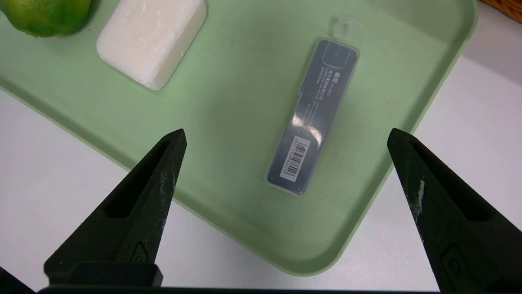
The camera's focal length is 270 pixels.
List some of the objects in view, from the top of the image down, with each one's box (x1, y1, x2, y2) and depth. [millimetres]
white soap bar: [97, 0, 207, 91]; 209 mm
green tray: [0, 0, 477, 276]; 229 mm
gray plastic case: [266, 39, 360, 195]; 209 mm

